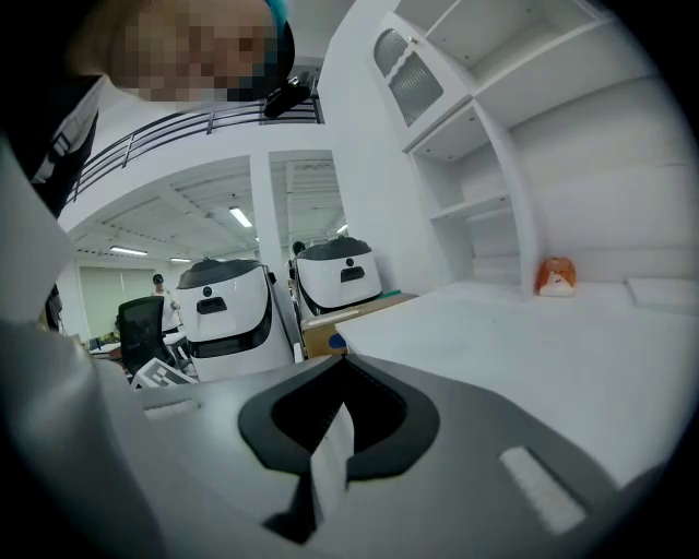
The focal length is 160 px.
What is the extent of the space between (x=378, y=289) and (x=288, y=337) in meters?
0.815

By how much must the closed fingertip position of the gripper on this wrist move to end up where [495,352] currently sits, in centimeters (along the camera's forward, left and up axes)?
(6.1, -20.3, -4.7)

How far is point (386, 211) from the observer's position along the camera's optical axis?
1.063 metres

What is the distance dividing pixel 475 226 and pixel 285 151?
79.11 inches

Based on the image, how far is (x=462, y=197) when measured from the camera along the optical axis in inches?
21.59

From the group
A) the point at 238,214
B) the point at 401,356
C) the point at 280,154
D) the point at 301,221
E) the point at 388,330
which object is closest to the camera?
the point at 401,356

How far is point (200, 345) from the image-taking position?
0.642 metres

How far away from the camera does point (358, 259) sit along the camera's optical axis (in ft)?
3.351

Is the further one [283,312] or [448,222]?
[283,312]

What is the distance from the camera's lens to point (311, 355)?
2.113 ft

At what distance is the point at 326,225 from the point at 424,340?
401.8cm

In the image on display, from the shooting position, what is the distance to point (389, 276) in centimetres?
120.1

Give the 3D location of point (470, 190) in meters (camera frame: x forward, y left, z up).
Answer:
(0.517, -0.472, 0.339)

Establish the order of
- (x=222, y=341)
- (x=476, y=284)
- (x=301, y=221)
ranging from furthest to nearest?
1. (x=301, y=221)
2. (x=222, y=341)
3. (x=476, y=284)

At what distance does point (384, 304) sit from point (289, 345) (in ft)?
2.592

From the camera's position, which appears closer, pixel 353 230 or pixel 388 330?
pixel 388 330

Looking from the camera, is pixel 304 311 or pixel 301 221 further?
pixel 301 221

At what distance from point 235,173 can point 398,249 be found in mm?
2532

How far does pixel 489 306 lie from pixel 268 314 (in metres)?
0.983

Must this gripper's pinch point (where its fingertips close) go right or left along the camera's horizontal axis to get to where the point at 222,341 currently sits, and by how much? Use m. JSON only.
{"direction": "left", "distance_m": 0.625}

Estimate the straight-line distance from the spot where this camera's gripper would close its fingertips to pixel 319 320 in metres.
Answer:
0.632

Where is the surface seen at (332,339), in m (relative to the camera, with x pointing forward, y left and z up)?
(0.668, 0.068, -0.258)

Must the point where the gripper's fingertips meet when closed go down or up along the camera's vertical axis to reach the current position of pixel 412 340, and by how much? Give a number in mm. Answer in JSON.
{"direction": "down", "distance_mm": 55}

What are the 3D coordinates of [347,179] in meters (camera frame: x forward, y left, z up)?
(1.503, 0.009, 0.970)

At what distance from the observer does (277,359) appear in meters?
0.856

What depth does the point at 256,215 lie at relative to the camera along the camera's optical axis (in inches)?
59.17

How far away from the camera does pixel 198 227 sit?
2.923 metres
